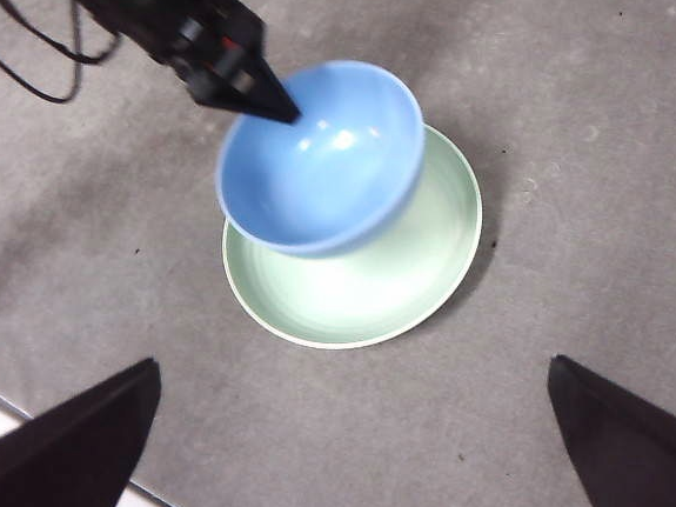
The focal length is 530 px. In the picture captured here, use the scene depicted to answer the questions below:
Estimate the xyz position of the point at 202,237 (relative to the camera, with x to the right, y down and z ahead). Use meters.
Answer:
(-0.115, -0.014, 0.456)

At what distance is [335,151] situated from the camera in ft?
1.239

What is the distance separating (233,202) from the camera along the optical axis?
0.347m

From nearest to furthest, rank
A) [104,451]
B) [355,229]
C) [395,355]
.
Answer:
[104,451] → [355,229] → [395,355]

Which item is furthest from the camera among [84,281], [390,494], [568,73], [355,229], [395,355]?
[84,281]

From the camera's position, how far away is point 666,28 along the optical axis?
1.392 ft

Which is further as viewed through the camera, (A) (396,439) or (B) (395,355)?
(B) (395,355)

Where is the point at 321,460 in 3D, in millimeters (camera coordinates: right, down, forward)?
(-11, 137, 354)

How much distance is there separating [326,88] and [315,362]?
0.193 m

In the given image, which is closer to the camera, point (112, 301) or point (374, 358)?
point (374, 358)

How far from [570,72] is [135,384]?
0.432m

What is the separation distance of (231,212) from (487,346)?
19.2cm

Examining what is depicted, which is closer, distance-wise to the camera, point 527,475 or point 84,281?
point 527,475

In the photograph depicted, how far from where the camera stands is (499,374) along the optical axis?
347 millimetres

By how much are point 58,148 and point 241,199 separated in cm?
30.1

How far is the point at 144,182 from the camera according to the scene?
1.637 ft

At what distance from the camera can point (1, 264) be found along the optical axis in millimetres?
502

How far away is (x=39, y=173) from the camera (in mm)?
541

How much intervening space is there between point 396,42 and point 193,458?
0.392 m

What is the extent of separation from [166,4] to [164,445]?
291mm

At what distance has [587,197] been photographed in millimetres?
382

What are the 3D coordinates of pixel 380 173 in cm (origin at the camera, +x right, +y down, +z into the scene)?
(2.9, -5.4, 35.8)

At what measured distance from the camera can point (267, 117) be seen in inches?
14.04
